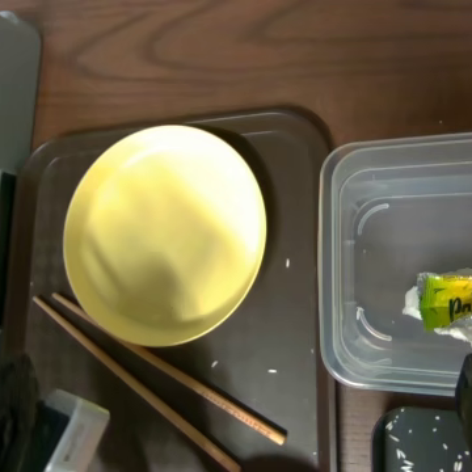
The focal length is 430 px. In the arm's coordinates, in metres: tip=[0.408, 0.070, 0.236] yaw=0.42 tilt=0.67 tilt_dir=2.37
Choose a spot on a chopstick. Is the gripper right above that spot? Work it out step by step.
Chopstick: at (109, 362)
Where the gripper would land: (332, 338)
Error right in the image ≈ -0.191 m
Error up in the image ≈ -0.024 m
Image right, in the arm's axes = (cos(yaw), sin(yaw)) = (cos(0.42), sin(0.42)) = (0.913, 0.408)
Image up, in the arm's axes = (-sin(yaw), cos(yaw)) = (-0.408, 0.913)
Move = error right * image right + error up * image up = -0.191 * (0.913, 0.408) + (-0.024) * (-0.408, 0.913) = (-0.165, -0.100) m
Goal = tip + move = (0.408, 0.070) + (-0.165, -0.100) = (0.243, -0.030) m
Length of the move = sqrt((-0.165)^2 + (-0.100)^2) = 0.193 m
Lined up (within 0.02 m)? 0.193 >= 0.02, so no
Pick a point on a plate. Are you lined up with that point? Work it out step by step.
Plate: at (164, 223)
Where the gripper would land: (332, 338)
Error right in the image ≈ -0.143 m
Error up in the image ≈ 0.097 m
Image right, in the arm's axes = (cos(yaw), sin(yaw)) = (cos(0.42), sin(0.42)) = (0.913, 0.408)
Image up, in the arm's axes = (-sin(yaw), cos(yaw)) = (-0.408, 0.913)
Move = error right * image right + error up * image up = -0.143 * (0.913, 0.408) + 0.097 * (-0.408, 0.913) = (-0.170, 0.030) m
Goal = tip + move = (0.408, 0.070) + (-0.170, 0.030) = (0.238, 0.100) m
Length of the move = sqrt((-0.170)^2 + 0.030^2) = 0.173 m
Lined up (within 0.02 m)? 0.173 >= 0.02, so no
